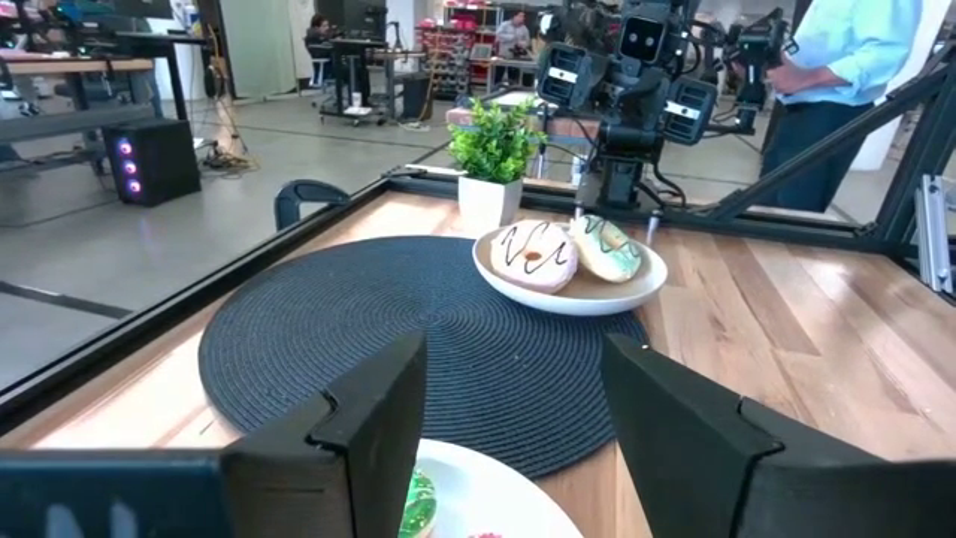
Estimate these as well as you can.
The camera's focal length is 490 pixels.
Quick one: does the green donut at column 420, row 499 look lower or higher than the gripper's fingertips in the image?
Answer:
Lower
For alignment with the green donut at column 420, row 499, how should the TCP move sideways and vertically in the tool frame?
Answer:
Left 1.6 inches and down 5.3 inches
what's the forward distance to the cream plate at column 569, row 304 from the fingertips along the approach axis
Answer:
11.5 inches
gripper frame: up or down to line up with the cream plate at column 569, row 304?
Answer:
Down
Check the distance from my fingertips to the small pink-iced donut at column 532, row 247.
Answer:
15.1 inches
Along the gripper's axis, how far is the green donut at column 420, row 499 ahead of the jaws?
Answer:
3.7 inches
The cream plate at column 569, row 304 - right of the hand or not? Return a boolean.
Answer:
True
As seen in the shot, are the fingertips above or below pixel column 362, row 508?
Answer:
Above
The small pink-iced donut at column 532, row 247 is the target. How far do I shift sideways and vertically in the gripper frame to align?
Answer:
Right 1.6 inches and down 3.4 inches
